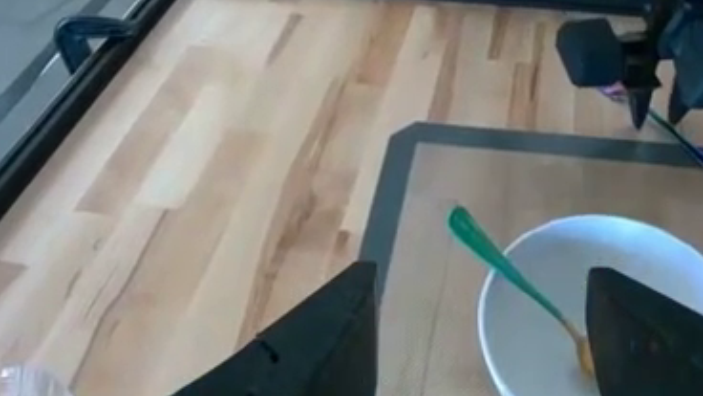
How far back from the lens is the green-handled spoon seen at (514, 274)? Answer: The depth is 13.9 in.
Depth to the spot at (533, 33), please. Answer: The camera is 24.3 in from the spot at (533, 33).
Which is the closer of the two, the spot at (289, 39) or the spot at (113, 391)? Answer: The spot at (113, 391) is in front.
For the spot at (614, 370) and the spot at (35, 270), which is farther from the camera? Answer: I think the spot at (35, 270).
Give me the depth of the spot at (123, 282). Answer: Depth: 18.8 in.
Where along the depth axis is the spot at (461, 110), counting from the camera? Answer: Somewhere near 21.8 in.
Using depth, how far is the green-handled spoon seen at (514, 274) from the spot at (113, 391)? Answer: About 10.5 in, straight-line.
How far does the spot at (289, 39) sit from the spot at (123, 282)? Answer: Looks like 11.9 in.
